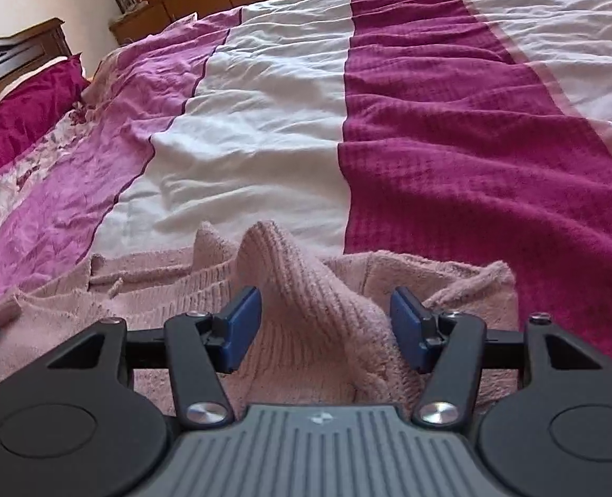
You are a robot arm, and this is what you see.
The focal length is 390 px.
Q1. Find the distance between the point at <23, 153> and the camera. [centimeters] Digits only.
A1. 87.4

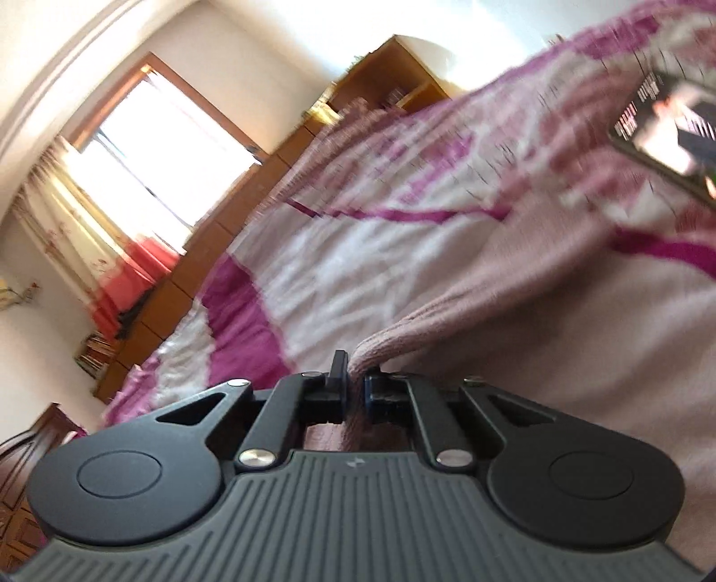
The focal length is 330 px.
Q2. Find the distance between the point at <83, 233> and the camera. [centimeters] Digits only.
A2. 191.6

